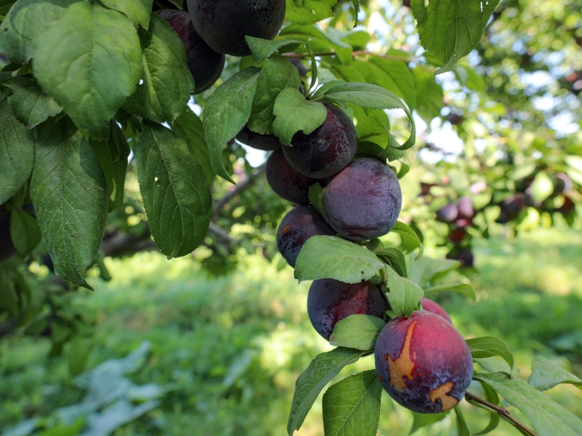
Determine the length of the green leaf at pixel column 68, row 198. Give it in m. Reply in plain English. Estimated 0.081 meters.
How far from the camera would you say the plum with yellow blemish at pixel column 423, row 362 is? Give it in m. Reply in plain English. Roughly 0.252 meters.
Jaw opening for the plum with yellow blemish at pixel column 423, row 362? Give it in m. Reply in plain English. roughly 0.047 meters
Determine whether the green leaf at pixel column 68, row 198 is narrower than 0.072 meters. yes
